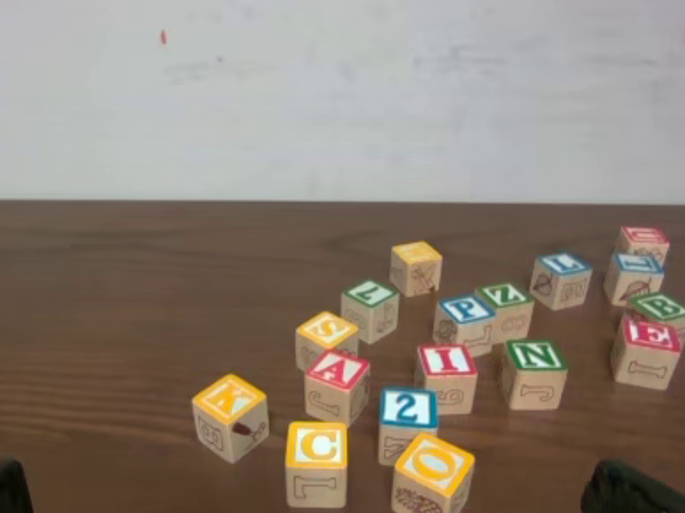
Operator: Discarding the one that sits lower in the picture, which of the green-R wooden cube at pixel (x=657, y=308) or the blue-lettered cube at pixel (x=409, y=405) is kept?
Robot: the green-R wooden cube
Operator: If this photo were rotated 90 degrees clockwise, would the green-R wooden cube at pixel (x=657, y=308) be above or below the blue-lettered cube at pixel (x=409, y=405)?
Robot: below
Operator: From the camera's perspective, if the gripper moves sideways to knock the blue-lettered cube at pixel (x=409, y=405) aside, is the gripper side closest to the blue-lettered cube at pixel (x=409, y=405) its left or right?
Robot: right
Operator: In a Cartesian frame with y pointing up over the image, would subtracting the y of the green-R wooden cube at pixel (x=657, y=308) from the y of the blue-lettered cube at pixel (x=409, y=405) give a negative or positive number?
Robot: negative
